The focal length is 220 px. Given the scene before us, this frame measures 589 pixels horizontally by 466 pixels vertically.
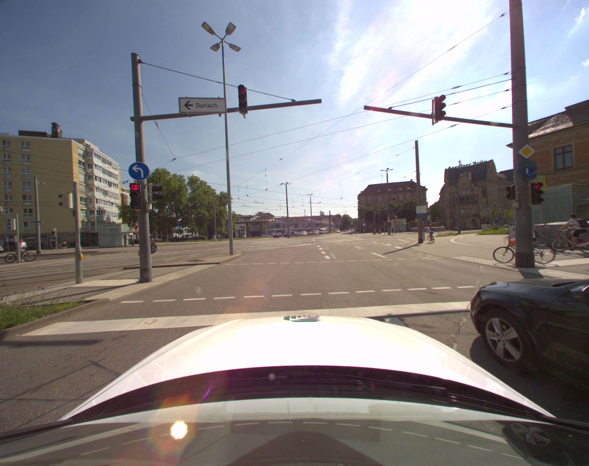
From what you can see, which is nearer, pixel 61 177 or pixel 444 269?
pixel 444 269

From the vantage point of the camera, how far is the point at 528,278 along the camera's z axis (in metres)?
2.58

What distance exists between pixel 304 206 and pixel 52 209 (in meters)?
53.5

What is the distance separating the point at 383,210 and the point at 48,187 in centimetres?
8833

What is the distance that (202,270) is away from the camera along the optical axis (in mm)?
9173

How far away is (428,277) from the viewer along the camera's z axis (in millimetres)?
7124

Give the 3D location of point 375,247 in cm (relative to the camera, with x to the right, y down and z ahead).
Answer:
(686, 138, 1971)

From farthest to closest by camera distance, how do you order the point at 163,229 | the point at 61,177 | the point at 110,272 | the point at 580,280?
the point at 163,229
the point at 61,177
the point at 110,272
the point at 580,280

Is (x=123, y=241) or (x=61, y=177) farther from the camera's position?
(x=61, y=177)

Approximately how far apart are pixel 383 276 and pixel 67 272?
1418 cm

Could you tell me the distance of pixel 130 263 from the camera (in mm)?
13393

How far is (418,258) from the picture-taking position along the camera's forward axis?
11995mm

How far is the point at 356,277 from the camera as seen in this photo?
7272 millimetres

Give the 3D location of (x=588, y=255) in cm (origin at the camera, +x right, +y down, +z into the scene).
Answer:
(1251, 102, 951)

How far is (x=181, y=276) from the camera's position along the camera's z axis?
7843 millimetres

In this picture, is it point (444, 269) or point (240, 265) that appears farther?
point (240, 265)

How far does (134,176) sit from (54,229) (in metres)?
60.0

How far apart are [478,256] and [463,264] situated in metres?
3.12

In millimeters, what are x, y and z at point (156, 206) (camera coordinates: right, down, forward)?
(-36130, -6433, 56184)

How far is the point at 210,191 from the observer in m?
72.4

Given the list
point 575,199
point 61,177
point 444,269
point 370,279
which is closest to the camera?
point 370,279

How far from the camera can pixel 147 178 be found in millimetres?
7163

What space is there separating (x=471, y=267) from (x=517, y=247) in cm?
170
